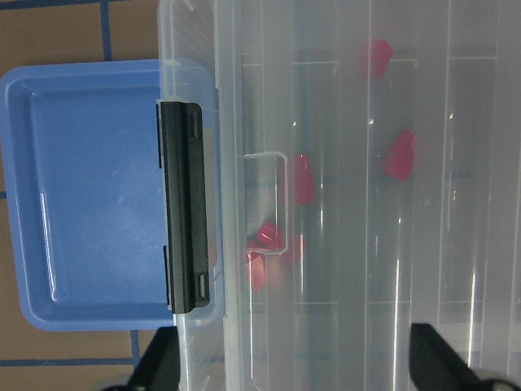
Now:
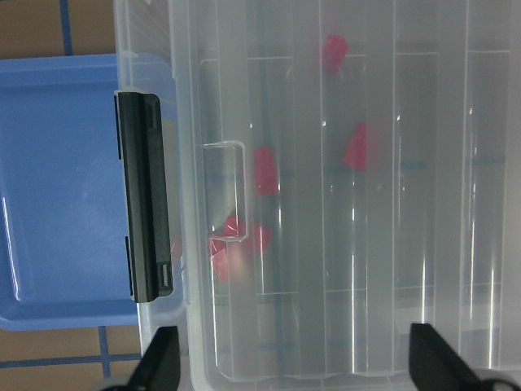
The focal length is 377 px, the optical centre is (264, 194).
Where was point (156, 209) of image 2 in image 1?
[195, 220]
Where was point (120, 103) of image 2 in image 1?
[163, 113]
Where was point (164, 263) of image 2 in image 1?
[202, 274]
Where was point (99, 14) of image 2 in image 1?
[139, 19]
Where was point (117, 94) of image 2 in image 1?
[159, 103]
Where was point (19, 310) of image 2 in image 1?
[55, 311]
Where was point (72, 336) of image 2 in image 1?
[104, 337]
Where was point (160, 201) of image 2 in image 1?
[200, 212]
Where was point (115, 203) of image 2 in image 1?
[150, 207]
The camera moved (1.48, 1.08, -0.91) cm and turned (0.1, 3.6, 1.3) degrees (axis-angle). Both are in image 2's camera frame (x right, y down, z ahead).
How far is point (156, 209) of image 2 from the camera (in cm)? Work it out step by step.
Same point in image 1: (195, 220)
Lens distortion: small
Without the rotation = (195, 220) rotated by (-0.1, -3.6, -1.3) degrees = (171, 223)
Disparity in x = 171 - 156 = 15 px
Pixels from centre = 171 - 264 = -93 px
Depth = (focal length × move right - pixels from centre × move ahead) / disparity = (377 × 1.48 - (-93) × (-0.91)) / 15 = (557.96 - 84.63) / 15 = 473.33 / 15 = 31.6 cm
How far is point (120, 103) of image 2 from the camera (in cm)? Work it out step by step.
Same point in image 1: (163, 113)
Lens distortion: small
Without the rotation = (163, 113) rotated by (-0.1, -3.6, -1.3) degrees = (135, 115)
Disparity in x = 135 - 120 = 15 px
Pixels from centre = 135 - 264 = -129 px
Depth = (focal length × move right - pixels from centre × move ahead) / disparity = (377 × 1.48 - (-129) × (-0.91)) / 15 = (557.96 - 117.39) / 15 = 440.57 / 15 = 29.4 cm
